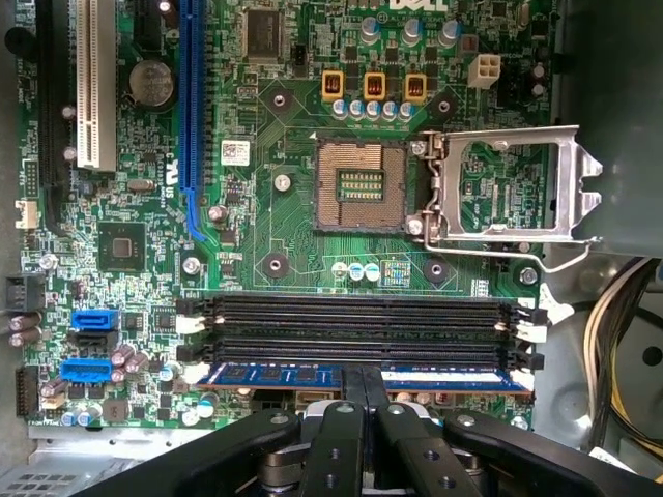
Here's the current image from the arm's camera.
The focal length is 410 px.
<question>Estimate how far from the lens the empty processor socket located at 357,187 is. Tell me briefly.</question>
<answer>From the lens, the empty processor socket located at 357,187 is about 18.7 cm away.</answer>
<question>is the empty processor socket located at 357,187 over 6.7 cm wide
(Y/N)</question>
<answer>N</answer>
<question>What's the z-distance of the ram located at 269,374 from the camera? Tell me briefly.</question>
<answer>The estimated depth of the ram located at 269,374 from the camera is 17.6 cm.</answer>
